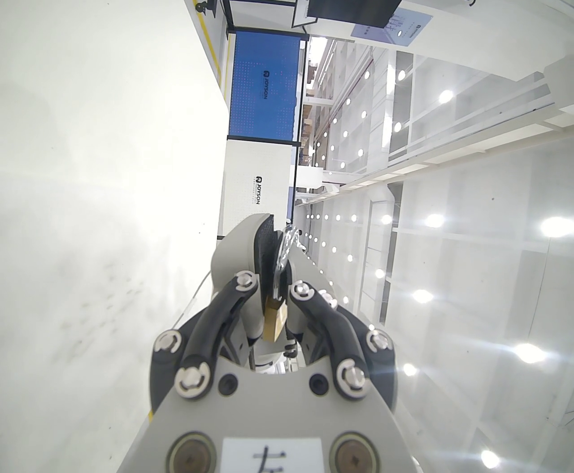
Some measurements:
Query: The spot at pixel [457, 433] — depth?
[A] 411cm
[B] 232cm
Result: [A]
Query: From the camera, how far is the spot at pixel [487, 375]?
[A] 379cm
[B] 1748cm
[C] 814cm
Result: [A]
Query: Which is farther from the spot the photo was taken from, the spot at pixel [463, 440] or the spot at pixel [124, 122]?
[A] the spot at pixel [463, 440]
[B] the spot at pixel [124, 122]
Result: [A]
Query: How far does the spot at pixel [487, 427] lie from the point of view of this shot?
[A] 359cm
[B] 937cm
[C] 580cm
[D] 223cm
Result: [A]
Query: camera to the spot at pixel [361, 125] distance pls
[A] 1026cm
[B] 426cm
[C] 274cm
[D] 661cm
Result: [D]
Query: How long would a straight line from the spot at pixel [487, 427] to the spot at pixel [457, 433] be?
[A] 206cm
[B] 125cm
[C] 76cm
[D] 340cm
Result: [C]
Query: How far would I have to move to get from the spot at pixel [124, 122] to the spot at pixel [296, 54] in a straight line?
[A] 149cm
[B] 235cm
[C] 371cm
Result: [C]
